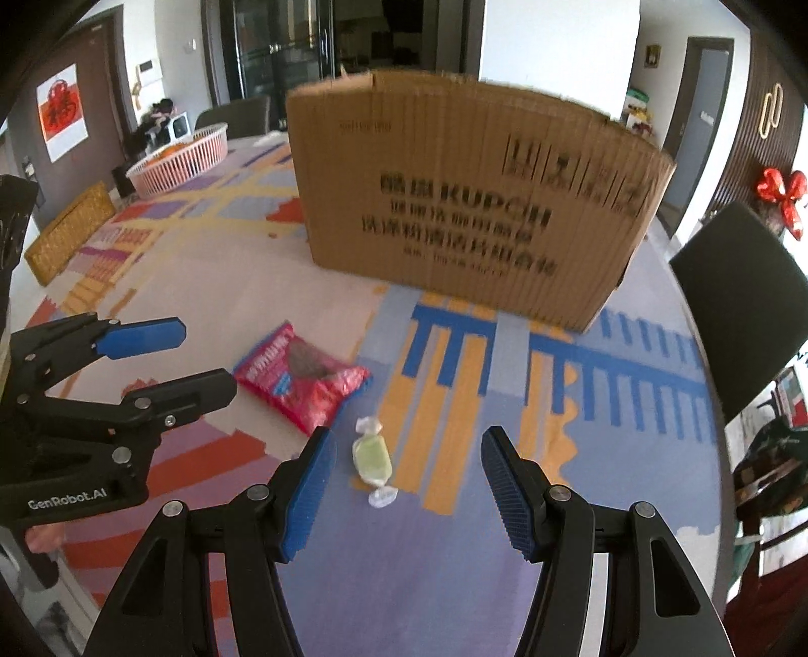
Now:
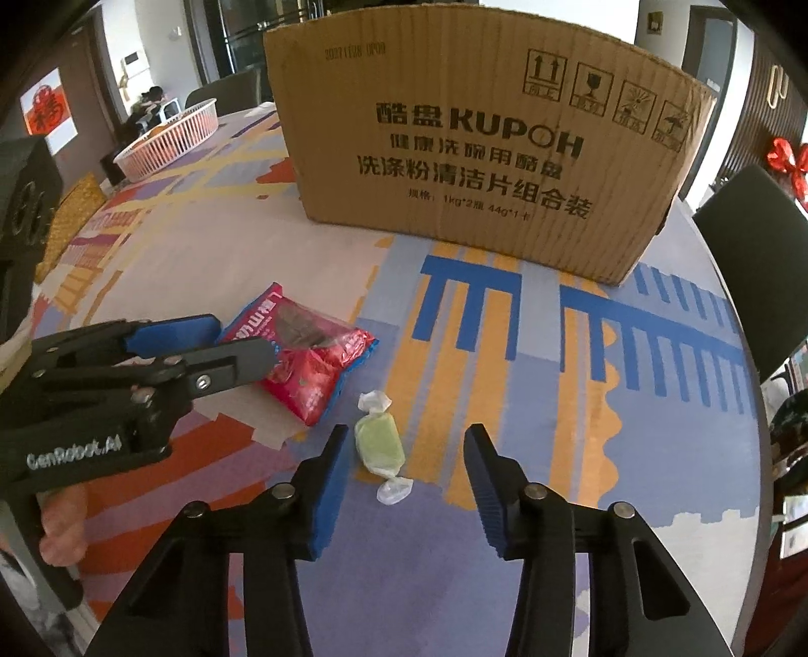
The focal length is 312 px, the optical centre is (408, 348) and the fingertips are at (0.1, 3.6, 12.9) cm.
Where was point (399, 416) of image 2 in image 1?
[388, 438]
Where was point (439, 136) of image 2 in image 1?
[431, 205]
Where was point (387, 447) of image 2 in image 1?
[378, 462]
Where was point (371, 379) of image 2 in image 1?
[366, 408]
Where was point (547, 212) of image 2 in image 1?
[519, 271]
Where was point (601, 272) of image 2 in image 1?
[567, 320]
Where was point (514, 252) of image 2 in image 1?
[492, 303]
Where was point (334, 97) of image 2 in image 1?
[345, 164]
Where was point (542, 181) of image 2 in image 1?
[515, 245]
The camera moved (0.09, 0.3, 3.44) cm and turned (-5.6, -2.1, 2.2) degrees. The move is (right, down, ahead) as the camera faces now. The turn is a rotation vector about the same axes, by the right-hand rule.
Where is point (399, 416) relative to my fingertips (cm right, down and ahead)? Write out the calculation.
Same point in image 1: (388, 438)
Lens distortion: too large to triangulate
Depth by eye ≈ 14.0 cm
Right of the camera = (x - centre x) × depth / focal length = (399 - 408) × 14.0 / 312 = -0.4 cm
Down from the camera = (y - centre y) × depth / focal length = (416 - 348) × 14.0 / 312 = 3.1 cm
From the fingertips = (right, down, depth) - fingertips = (-0.4, 3.1, 14.0) - (0.1, 3.6, 12.9) = (-0.5, -0.5, 1.1) cm
Between the fingers? maybe
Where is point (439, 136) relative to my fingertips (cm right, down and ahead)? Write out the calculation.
Same point in image 1: (431, 205)
Lens distortion: too large to triangulate
Depth by eye ≈ 13.0 cm
Right of the camera ≈ 1.5 cm
Down from the camera ≈ -10.6 cm
From the fingertips = (right, down, depth) - fingertips = (1.5, -10.6, 13.0) - (0.1, 3.6, 12.9) = (1.4, -14.2, 0.1) cm
Between the fingers? no
